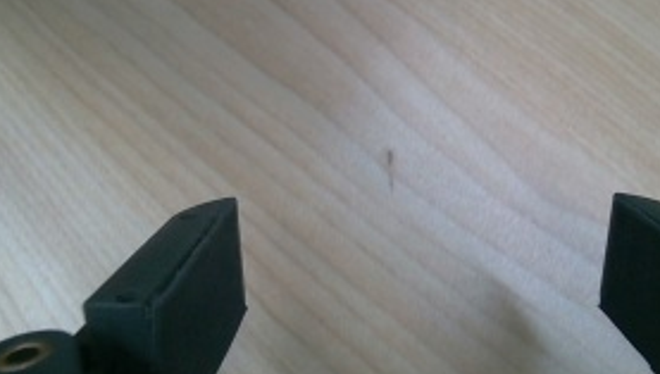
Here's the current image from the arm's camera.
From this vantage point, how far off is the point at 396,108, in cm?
It's about 14.0 cm away.
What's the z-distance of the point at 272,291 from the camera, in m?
The point at 272,291 sits about 0.122 m away.
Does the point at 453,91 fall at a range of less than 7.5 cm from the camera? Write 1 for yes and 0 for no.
0
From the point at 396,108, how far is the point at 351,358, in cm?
Close to 6.6 cm.
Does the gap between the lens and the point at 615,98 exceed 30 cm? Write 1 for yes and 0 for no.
0
